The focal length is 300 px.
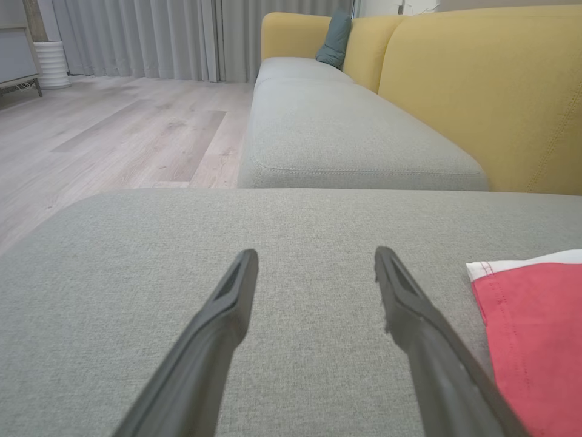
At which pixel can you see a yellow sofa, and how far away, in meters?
(533, 91), 0.577 meters

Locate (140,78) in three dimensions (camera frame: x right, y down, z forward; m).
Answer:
(-1.653, -1.545, 3.421)

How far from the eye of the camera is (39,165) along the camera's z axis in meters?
1.360

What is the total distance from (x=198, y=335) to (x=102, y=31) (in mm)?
4208

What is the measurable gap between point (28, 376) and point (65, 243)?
16.0 cm

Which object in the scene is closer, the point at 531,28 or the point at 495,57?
the point at 531,28

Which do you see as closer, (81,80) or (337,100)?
(337,100)

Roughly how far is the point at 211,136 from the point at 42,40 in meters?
2.160

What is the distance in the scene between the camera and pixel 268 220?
0.348 metres

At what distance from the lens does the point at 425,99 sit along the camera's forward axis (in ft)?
3.387

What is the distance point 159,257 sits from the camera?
291mm

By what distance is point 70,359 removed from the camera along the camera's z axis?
0.203m

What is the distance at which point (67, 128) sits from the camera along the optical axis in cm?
180.6

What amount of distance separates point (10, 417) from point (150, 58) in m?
3.957

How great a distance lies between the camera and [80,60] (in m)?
3.354

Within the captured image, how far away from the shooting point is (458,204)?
40.0cm

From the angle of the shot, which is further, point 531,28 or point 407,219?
point 531,28

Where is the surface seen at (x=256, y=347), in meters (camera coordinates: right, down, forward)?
(-0.024, 0.091, 0.206)
